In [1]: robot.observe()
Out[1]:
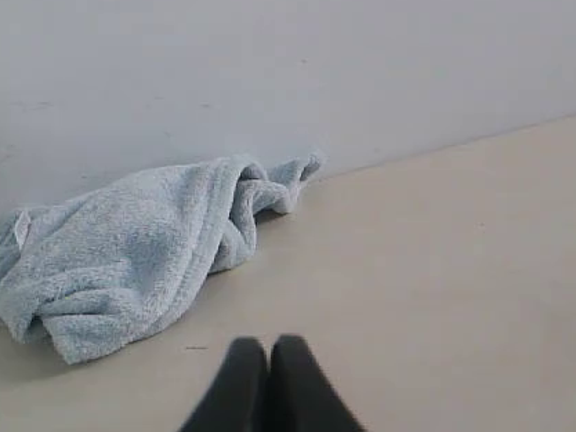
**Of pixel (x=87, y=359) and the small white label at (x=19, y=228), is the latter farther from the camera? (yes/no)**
yes

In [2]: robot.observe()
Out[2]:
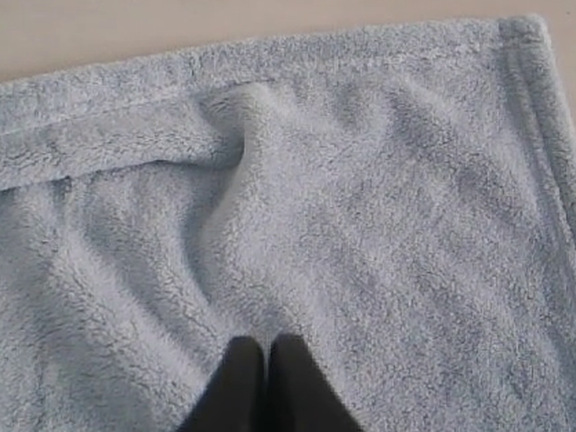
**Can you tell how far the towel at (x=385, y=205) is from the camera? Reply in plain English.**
That's 31.6 centimetres.

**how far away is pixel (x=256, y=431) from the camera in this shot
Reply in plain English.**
Estimated at 8.7 centimetres.

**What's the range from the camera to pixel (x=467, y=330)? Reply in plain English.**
29.4 centimetres or so.

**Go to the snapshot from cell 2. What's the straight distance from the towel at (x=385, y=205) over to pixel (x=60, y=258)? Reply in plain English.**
Around 14.8 centimetres, point to point.

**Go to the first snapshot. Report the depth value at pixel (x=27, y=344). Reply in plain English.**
55.6 centimetres, roughly.

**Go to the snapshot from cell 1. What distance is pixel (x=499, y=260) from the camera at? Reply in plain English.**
Roughly 48.6 centimetres from the viewpoint.

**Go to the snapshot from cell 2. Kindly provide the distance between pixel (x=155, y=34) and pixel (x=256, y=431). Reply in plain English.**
Looks like 29.5 centimetres.

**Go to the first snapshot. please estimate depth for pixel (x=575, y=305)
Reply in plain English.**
Roughly 42.4 centimetres.

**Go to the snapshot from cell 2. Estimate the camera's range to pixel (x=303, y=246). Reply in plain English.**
30.5 centimetres, roughly.

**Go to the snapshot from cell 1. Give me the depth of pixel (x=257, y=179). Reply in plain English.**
Depth: 64.5 centimetres.

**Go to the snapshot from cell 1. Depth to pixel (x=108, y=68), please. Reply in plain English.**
It's 62.7 centimetres away.

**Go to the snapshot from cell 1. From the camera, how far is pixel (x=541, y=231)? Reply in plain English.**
The camera is 50.6 centimetres from pixel (x=541, y=231).

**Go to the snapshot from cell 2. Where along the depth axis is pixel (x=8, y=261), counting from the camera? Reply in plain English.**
Somewhere near 29.3 centimetres.

